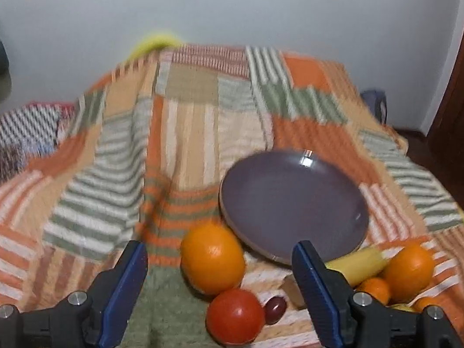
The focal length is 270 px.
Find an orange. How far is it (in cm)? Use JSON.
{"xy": [211, 254], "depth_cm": 21.6}
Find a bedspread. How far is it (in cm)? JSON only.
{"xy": [144, 153], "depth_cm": 33.1}
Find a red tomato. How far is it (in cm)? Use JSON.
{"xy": [236, 313], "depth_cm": 18.5}
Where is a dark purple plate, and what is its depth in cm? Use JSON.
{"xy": [279, 199], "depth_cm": 33.3}
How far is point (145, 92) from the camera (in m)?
0.438
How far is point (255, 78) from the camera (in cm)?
56.8
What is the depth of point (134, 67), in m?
0.514
